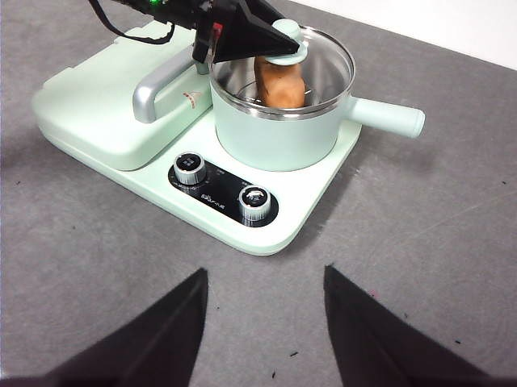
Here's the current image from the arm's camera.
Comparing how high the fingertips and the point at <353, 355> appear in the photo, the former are higher.
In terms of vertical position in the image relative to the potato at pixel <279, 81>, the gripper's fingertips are further down.
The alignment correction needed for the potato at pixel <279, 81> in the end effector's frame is 1cm right and 4cm up.
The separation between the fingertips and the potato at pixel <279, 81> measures 31cm.
